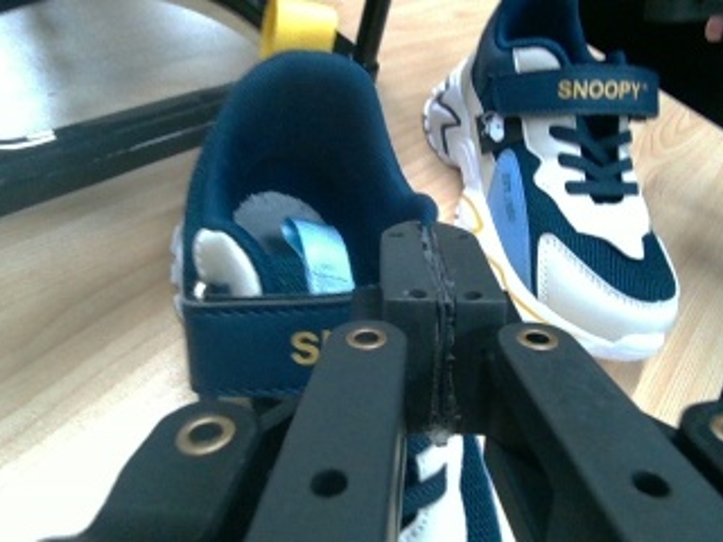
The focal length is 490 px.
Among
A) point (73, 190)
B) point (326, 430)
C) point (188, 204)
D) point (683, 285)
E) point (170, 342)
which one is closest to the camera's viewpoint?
point (326, 430)

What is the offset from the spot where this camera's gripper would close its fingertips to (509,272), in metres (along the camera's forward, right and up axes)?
(0.120, 0.054, 0.001)

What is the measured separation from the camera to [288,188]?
0.17 metres

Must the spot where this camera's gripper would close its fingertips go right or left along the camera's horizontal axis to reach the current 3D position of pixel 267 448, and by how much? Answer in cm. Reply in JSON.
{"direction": "left", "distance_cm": 2.9}

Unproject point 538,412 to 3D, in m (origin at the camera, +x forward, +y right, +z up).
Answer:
(0.060, 0.022, -0.018)

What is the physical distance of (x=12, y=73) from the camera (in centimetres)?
26.7

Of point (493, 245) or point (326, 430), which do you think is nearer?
point (326, 430)

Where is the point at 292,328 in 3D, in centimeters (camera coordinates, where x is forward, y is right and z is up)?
(9.7, -1.3, -1.1)

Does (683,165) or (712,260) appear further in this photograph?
(683,165)

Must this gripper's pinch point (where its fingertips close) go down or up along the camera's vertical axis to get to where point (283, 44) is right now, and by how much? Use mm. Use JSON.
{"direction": "up", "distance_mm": 72}

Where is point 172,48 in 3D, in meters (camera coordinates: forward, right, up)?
(0.316, -0.118, 0.140)

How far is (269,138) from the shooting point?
6.21 inches

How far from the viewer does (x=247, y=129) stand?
15.2cm

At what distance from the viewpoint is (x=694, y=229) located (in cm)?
33.1

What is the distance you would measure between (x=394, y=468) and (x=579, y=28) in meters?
0.29

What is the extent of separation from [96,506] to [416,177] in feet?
0.73

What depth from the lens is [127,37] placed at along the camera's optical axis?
0.31m

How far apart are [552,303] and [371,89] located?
12.5 cm

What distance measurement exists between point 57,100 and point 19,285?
11.9 cm

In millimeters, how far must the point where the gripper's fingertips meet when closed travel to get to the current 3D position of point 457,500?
55

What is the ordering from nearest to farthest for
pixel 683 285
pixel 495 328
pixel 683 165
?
pixel 495 328, pixel 683 285, pixel 683 165

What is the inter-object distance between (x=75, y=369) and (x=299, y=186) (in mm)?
104

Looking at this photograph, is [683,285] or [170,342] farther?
[683,285]

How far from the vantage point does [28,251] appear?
0.674 ft

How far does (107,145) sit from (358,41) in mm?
175

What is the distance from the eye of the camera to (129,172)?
9.58 inches

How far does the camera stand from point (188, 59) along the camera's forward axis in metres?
0.31
